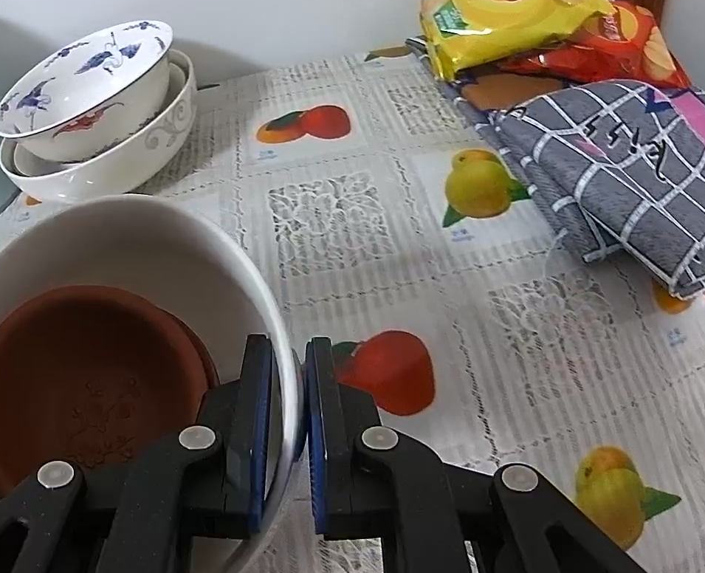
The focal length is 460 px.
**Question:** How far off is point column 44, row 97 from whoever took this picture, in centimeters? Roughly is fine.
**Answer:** Around 34 centimeters.

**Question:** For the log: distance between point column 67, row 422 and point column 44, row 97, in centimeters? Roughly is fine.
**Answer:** That's roughly 39 centimeters.

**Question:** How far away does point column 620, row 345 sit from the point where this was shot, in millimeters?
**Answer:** About 251 millimeters from the camera.

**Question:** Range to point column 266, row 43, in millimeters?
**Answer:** 437 millimeters.

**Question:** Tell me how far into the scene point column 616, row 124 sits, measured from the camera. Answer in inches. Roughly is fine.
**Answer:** 12 inches.

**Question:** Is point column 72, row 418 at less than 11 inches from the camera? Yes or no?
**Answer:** yes

